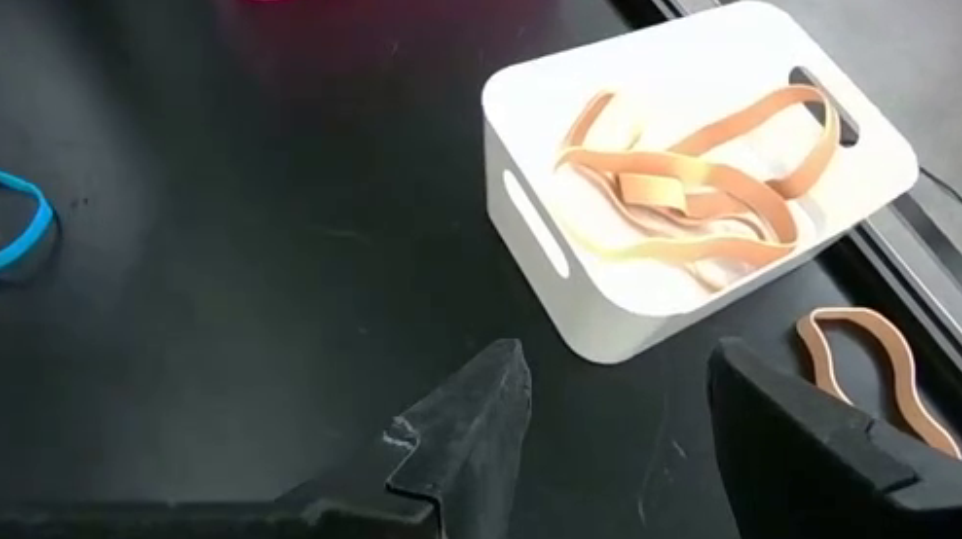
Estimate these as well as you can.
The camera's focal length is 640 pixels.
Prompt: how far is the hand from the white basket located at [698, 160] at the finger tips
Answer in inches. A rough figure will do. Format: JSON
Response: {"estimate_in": 10}

